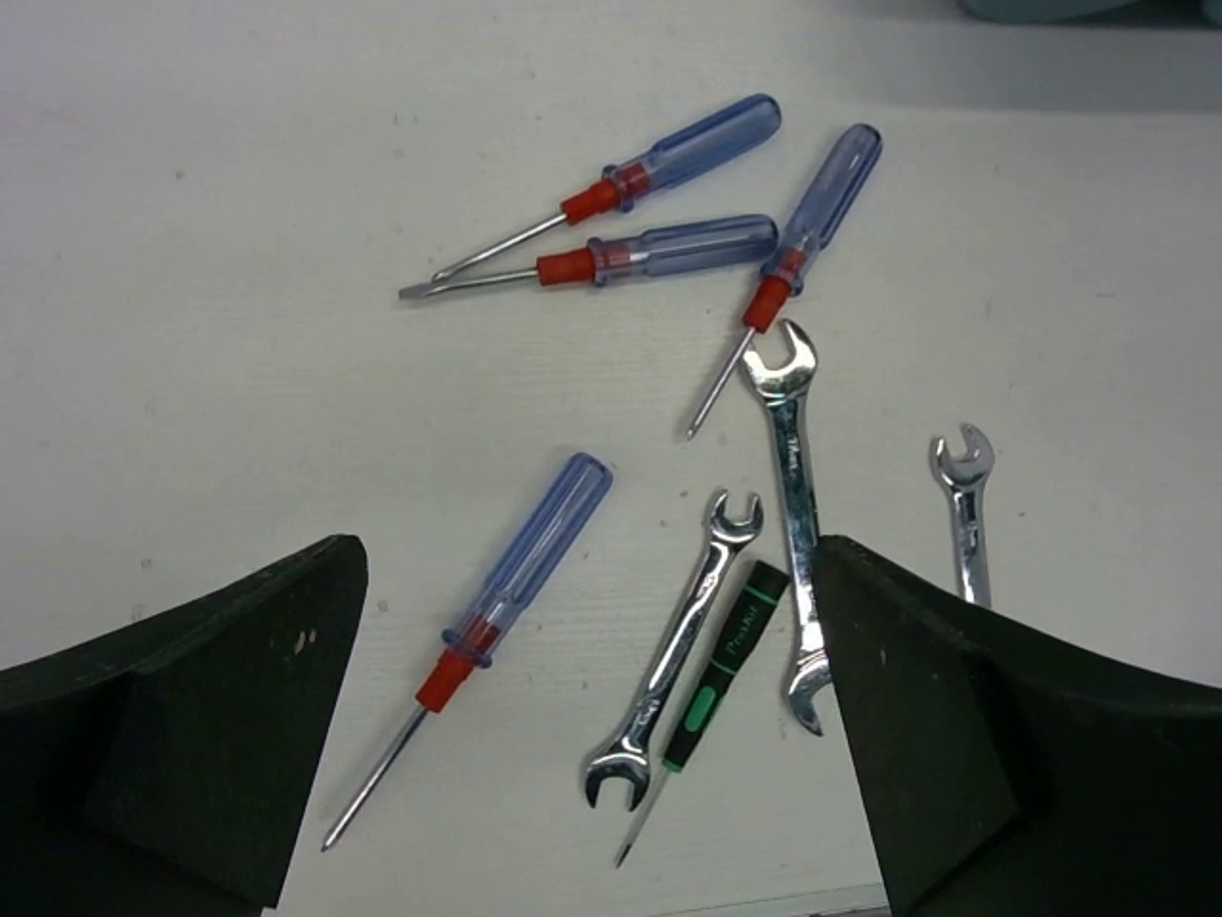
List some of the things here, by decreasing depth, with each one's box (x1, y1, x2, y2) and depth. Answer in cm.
1. silver wrench: [932, 424, 995, 608], 34.4 cm
2. silver wrench: [741, 319, 831, 736], 32.6 cm
3. silver wrench: [584, 489, 764, 810], 31.9 cm
4. blue screwdriver: [687, 124, 882, 439], 31.8 cm
5. black green screwdriver: [615, 562, 789, 867], 31.6 cm
6. blue screwdriver: [432, 94, 781, 283], 31.2 cm
7. blue screwdriver: [399, 216, 779, 300], 31.0 cm
8. blue screwdriver: [323, 453, 613, 852], 29.8 cm

